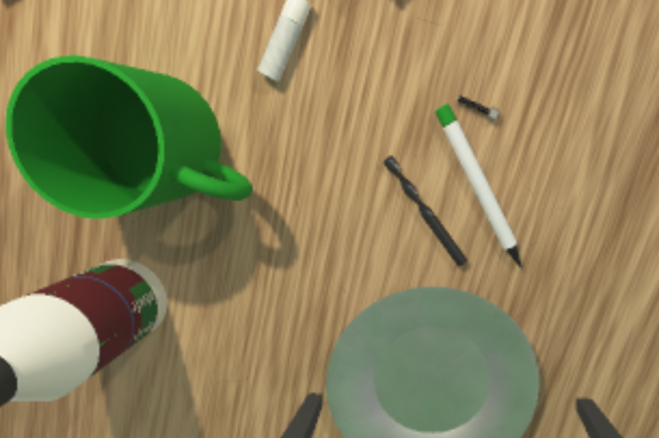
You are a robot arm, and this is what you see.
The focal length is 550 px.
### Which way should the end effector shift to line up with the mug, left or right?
left

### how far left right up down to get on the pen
1.0 inches right, 1.9 inches up

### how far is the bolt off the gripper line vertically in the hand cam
3.6 inches up

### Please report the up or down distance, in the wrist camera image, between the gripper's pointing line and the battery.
5.2 inches up

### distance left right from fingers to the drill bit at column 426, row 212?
0.3 inches left

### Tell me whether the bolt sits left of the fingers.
no

